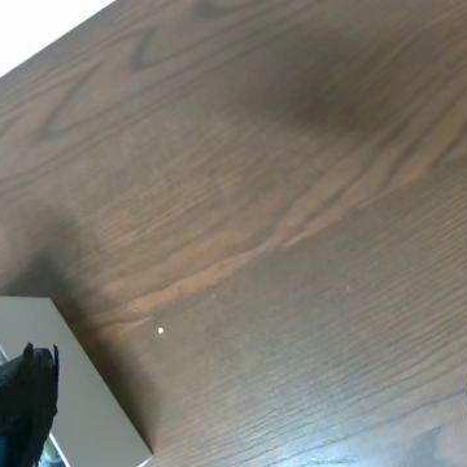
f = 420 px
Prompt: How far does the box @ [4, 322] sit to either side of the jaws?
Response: 8.6 inches left

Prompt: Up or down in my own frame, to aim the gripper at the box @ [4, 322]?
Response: down

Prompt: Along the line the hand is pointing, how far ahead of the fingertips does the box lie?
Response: 8.5 inches

